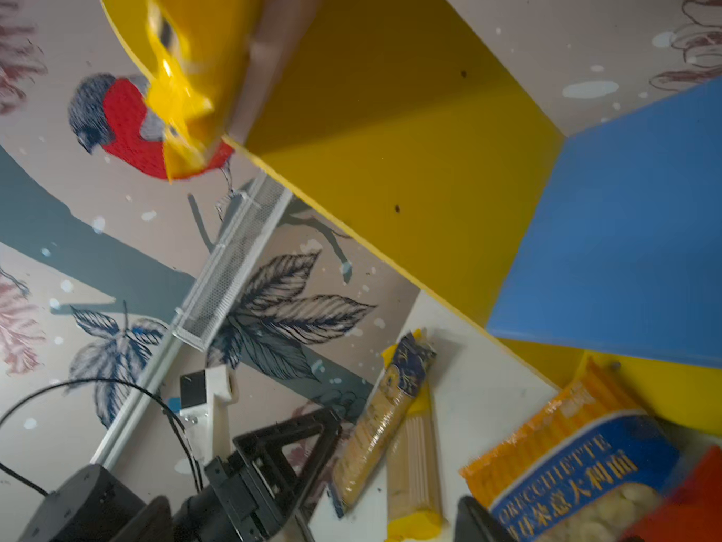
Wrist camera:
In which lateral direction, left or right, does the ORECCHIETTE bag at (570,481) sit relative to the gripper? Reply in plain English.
With the gripper as reference, the ORECCHIETTE bag at (570,481) sits to the right.
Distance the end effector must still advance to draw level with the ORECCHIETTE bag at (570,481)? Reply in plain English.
The forward distance from the fingertips along the tool axis to the ORECCHIETTE bag at (570,481) is 13.7 centimetres.
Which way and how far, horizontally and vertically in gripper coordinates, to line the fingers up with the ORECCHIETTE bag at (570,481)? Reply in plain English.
The alignment correction needed for the ORECCHIETTE bag at (570,481) in the gripper's frame is 21.2 centimetres right and 16.0 centimetres down.
